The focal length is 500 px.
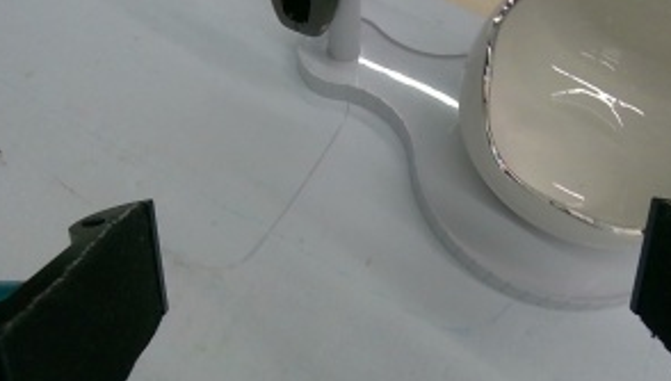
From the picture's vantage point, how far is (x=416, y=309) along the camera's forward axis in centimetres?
25.4

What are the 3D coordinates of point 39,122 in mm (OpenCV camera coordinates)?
(-177, -41, 299)

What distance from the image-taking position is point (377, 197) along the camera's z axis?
0.920ft

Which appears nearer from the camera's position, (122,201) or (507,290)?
(507,290)

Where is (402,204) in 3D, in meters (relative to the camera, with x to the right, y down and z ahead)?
(0.038, 0.008, 0.279)

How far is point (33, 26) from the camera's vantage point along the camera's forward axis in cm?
33.1

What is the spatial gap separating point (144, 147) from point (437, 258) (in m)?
0.18

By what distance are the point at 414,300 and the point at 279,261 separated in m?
0.07

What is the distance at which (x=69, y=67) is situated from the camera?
0.32 metres

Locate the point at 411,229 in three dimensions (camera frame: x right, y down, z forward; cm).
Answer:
(4.2, 2.2, 27.3)

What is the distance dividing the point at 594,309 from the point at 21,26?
390mm

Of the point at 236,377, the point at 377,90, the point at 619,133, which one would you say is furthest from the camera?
the point at 377,90

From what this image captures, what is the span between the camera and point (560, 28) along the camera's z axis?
248 mm

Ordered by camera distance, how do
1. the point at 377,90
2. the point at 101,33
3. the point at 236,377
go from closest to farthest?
the point at 236,377 < the point at 377,90 < the point at 101,33

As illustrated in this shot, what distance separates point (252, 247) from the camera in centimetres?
26.7

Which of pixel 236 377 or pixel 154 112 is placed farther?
pixel 154 112

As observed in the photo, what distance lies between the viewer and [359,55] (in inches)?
12.07

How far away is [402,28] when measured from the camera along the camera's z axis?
32.2 cm

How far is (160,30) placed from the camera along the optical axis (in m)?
0.33

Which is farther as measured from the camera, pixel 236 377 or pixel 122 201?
pixel 122 201

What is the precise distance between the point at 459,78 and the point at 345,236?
0.12 m

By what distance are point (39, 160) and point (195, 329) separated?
139 millimetres
